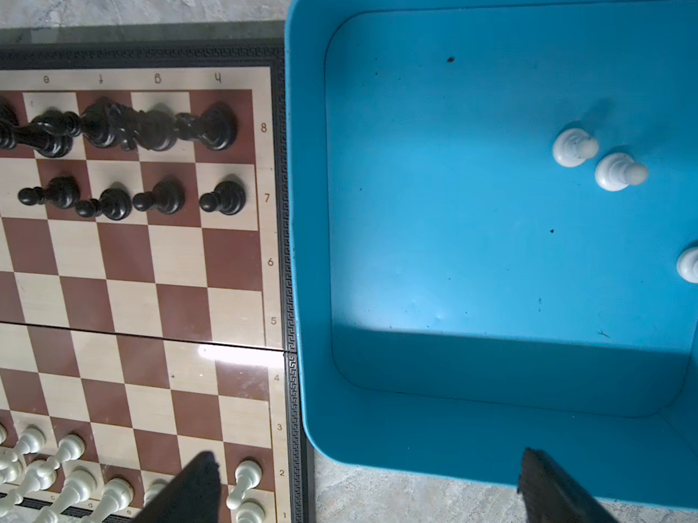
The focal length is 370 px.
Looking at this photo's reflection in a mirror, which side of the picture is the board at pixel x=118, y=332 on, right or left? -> right
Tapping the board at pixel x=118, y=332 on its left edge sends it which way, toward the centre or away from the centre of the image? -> toward the centre
